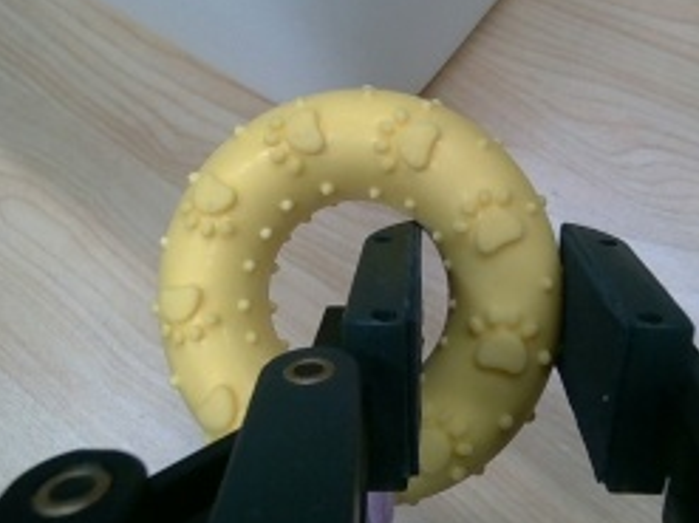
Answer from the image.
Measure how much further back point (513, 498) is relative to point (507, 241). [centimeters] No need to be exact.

10

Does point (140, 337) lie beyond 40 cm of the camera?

Nope

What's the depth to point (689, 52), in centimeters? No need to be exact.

23

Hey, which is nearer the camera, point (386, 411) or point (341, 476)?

point (341, 476)

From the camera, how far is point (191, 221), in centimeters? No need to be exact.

10

